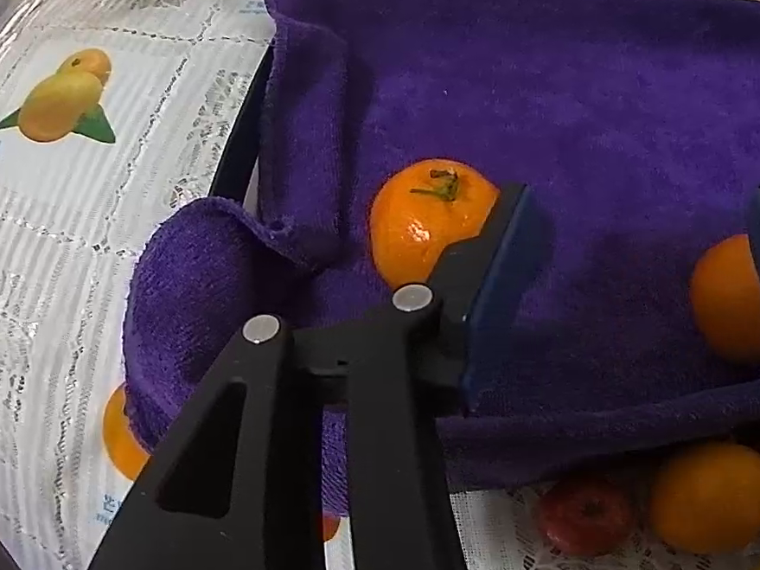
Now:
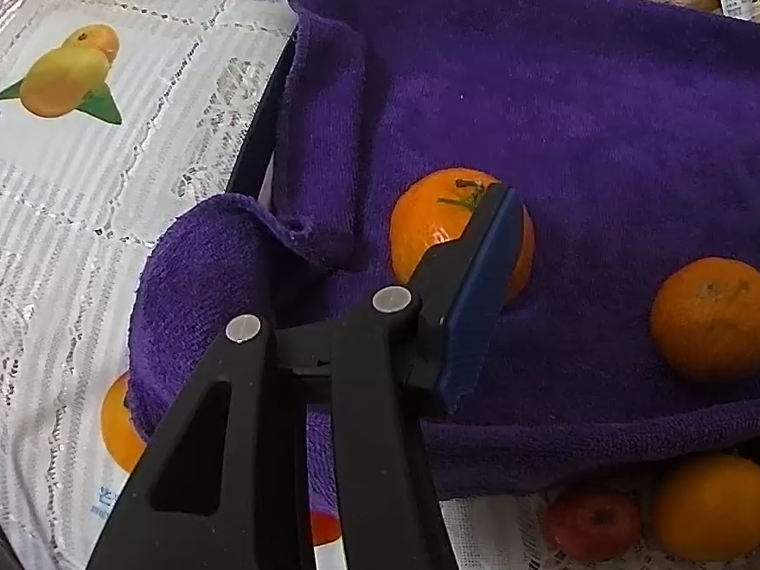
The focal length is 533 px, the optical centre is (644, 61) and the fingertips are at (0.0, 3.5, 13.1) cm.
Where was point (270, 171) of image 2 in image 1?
[255, 176]
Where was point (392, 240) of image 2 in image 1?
[372, 235]
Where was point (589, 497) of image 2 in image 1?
[579, 489]
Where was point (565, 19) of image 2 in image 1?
[548, 8]
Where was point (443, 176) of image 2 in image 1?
[419, 167]
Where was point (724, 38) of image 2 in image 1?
[712, 17]
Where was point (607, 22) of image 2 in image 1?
[589, 9]
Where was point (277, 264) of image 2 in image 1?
[260, 264]
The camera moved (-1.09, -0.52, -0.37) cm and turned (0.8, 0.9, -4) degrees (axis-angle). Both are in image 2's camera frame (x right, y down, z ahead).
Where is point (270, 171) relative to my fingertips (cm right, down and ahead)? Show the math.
Match in image 1: (255, 176)
Lens distortion: too large to triangulate
Depth ≈ 13.8 cm
Right of the camera ≈ -12.1 cm
Down from the camera ≈ 3.6 cm
From the fingertips = (right, down, depth) − fingertips = (-12.1, 3.6, 13.8) − (0.0, 3.5, 13.1) = (-12.1, 0.1, 0.7) cm
Between the fingers? no
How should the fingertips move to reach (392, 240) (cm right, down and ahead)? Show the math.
Match in image 1: (372, 235)
Lens distortion: too large to triangulate
Depth ≈ 13.1 cm
Right of the camera ≈ -7.0 cm
Down from the camera ≈ 5.0 cm
From the fingertips = (right, down, depth) − fingertips = (-7.0, 5.0, 13.1) − (0.0, 3.5, 13.1) = (-7.0, 1.5, 0.0) cm
Between the fingers? no
